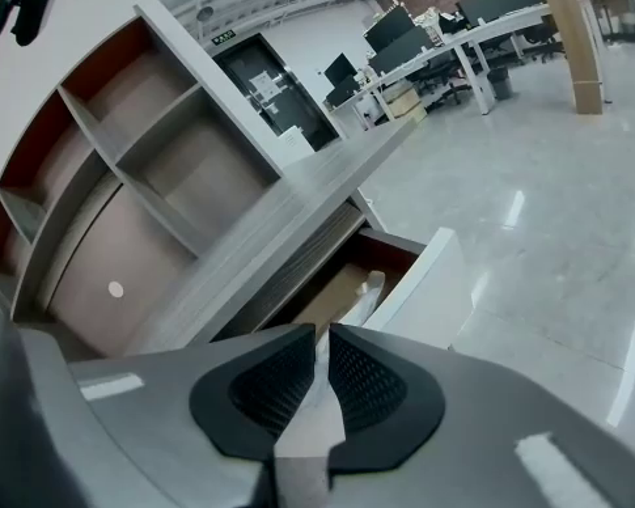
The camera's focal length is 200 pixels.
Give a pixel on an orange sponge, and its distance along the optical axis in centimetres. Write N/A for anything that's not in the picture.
N/A

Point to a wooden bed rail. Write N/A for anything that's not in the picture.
N/A

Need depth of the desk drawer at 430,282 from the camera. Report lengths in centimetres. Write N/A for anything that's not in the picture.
11.8

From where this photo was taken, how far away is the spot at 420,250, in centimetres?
15.1

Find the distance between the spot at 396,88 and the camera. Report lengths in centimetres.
192.4

